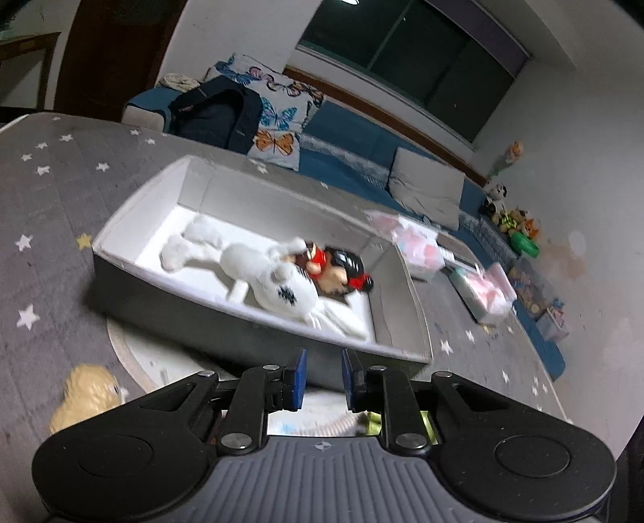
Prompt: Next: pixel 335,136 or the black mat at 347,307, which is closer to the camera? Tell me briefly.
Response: There isn't a black mat in this view.

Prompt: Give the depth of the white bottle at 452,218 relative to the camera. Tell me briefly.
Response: I can't find the white bottle in this picture.

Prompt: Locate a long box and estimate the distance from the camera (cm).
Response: 133,213, 21.3 cm

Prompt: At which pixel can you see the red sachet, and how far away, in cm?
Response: I don't see any red sachet in this image.

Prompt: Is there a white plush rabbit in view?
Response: yes

